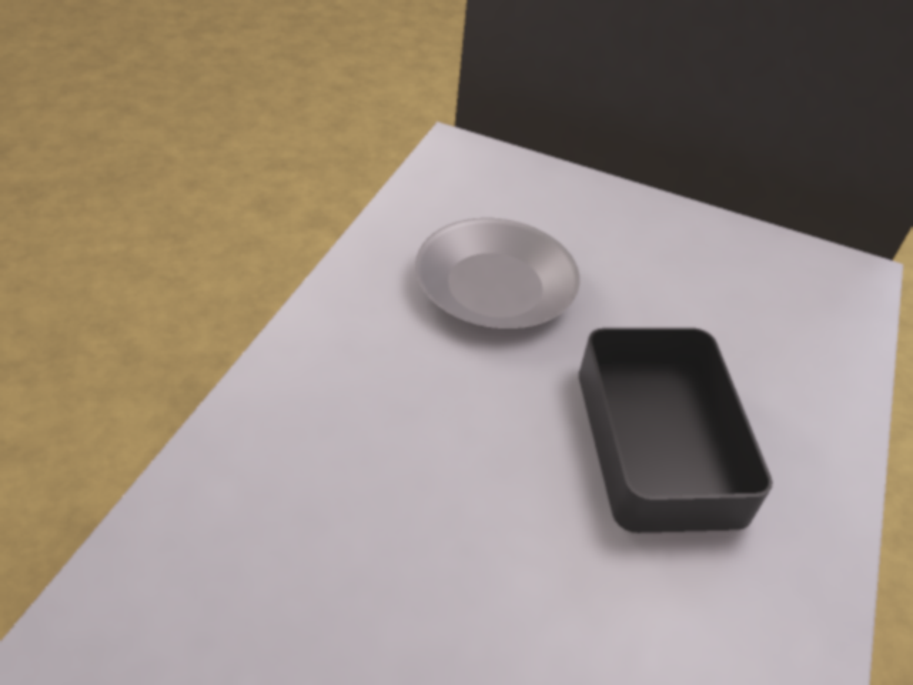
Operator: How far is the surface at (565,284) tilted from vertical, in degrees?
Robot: 59
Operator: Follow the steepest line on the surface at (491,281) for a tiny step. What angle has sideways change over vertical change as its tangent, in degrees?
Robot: 90
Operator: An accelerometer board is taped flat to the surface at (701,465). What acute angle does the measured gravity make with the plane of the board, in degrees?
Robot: 90
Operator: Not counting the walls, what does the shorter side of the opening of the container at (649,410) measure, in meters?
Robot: 0.126
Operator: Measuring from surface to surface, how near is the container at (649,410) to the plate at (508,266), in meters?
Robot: 0.054
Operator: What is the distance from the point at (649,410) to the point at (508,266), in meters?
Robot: 0.245
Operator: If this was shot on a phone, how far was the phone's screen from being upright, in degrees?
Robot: 46
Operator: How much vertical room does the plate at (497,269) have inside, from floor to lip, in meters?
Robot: 0.022
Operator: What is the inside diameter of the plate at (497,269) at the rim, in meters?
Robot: 0.179
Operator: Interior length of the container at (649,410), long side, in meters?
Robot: 0.198
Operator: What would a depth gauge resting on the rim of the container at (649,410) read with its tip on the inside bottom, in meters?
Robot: 0.050
